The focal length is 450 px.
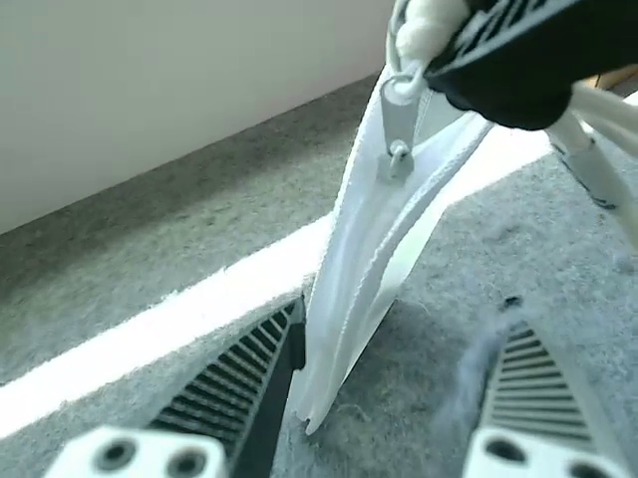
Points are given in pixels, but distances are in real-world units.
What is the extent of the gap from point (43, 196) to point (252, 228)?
0.236m

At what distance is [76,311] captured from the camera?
0.375 m

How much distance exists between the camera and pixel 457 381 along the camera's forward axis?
0.284 metres

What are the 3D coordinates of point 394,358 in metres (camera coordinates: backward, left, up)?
(-0.301, -0.050, -0.080)

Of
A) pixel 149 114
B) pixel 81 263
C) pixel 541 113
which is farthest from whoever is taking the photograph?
pixel 149 114

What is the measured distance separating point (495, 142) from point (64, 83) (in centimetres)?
42.7

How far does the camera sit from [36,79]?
419mm

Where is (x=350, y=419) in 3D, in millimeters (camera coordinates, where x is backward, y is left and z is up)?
(-276, -19, -110)

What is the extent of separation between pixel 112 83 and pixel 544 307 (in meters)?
0.441

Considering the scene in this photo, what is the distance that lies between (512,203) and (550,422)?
344 mm

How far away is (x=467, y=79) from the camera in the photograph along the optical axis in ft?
0.257

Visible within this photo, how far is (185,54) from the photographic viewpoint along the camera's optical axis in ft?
1.569

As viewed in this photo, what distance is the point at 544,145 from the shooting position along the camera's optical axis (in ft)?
1.456

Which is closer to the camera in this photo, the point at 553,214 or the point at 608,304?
the point at 608,304

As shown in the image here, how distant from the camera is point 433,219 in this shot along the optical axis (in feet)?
1.286

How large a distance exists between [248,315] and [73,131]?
28.0cm

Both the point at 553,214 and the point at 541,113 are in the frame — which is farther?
the point at 553,214

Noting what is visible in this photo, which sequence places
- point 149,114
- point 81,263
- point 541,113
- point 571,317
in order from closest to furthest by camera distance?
point 541,113 → point 571,317 → point 81,263 → point 149,114

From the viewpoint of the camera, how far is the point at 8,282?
0.413 meters

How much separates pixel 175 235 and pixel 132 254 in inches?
1.66

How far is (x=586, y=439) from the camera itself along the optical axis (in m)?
0.073

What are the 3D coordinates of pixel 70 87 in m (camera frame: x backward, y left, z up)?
(-0.437, 0.240, 0.147)
